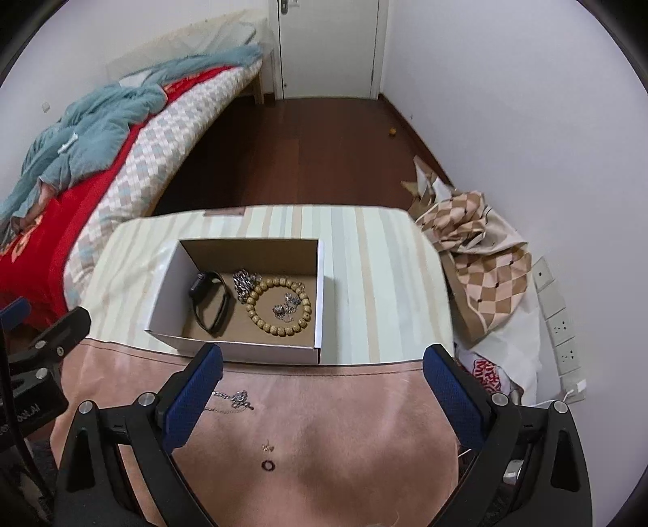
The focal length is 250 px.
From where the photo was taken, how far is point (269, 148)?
1.275m

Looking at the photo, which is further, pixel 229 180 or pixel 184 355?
pixel 229 180

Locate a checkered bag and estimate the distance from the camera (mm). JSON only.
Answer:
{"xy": [482, 251], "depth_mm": 587}

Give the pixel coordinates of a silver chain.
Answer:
[243,282]

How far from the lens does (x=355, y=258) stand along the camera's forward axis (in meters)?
0.332

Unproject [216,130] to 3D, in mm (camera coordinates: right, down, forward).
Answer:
(-760, -1034, 1448)

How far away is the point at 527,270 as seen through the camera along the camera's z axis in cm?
50.6

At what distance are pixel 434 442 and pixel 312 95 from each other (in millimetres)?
2383

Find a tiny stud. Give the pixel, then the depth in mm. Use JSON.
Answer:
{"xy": [267, 448], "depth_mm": 208}

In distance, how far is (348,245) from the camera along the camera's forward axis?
1.127 ft

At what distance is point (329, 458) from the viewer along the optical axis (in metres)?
0.204

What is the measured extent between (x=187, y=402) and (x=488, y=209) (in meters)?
0.916

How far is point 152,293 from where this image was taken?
0.296m

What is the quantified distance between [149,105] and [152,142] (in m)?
0.239

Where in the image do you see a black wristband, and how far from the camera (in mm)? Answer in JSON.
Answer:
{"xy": [211, 302], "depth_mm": 293}

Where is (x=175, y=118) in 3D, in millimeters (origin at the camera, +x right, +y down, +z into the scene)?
(-488, -519, 600)

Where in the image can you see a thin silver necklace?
(235, 399)

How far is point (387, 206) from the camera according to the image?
1.030m

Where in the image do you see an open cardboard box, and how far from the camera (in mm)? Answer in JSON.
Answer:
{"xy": [320, 284], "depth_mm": 231}

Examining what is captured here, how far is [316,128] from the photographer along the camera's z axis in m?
1.420

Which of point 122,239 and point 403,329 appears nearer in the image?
point 403,329

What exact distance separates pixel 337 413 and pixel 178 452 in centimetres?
19.0

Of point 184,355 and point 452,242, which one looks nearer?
point 184,355
